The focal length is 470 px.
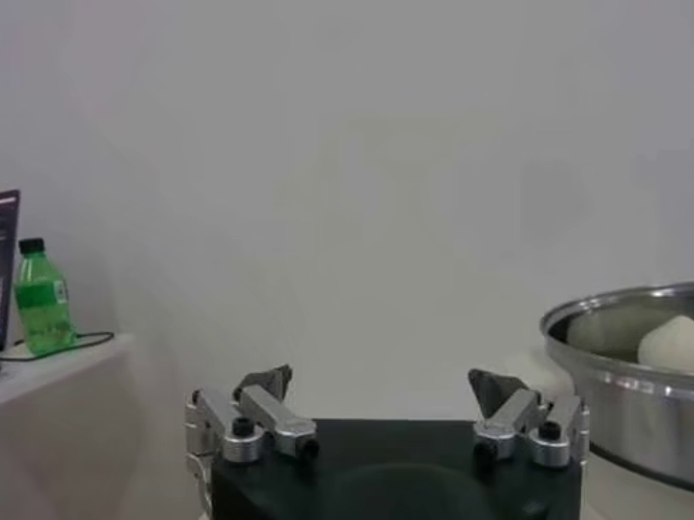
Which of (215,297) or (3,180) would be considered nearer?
(215,297)

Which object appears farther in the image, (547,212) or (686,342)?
(547,212)

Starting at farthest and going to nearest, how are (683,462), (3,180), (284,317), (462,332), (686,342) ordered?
1. (3,180)
2. (284,317)
3. (462,332)
4. (686,342)
5. (683,462)

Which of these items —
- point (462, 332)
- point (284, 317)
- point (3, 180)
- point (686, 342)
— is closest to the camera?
point (686, 342)

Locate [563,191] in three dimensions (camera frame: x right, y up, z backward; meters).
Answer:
(0.310, 0.098, -0.653)

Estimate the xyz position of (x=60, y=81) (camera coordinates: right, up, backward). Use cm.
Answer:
(-51.5, 32.1, -85.0)

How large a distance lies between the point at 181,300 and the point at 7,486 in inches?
25.81

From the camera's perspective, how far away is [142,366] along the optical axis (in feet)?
2.946

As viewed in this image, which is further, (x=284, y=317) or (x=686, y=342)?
(x=284, y=317)

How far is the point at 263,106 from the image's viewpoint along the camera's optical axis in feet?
2.480

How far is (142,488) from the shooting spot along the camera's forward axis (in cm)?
94.6

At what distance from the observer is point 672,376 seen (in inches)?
10.85

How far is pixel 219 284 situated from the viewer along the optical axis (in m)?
0.825

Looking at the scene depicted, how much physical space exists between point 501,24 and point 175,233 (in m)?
0.621

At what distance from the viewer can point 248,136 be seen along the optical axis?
30.31 inches

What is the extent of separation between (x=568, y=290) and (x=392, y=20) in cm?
47.6

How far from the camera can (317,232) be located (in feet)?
2.501

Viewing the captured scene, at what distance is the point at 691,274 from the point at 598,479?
1.420ft

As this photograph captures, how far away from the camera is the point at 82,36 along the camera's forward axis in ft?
2.703

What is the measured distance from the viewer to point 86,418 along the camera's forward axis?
0.955 m

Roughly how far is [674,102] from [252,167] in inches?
24.49

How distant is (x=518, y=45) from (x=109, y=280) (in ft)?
2.633

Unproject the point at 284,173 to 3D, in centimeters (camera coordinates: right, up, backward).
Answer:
(-10.0, 14.1, -76.3)
